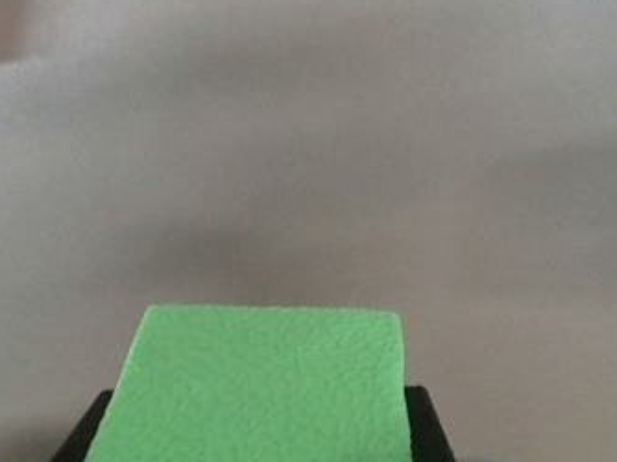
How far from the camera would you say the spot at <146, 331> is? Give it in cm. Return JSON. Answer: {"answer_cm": 15.6}
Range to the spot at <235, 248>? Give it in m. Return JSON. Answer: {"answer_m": 0.321}
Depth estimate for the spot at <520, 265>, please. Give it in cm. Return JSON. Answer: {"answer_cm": 30.0}
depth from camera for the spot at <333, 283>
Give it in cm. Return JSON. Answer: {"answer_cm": 31.8}
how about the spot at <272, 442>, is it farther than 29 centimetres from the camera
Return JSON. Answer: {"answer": false}
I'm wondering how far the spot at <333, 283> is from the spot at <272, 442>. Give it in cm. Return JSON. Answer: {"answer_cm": 19.5}
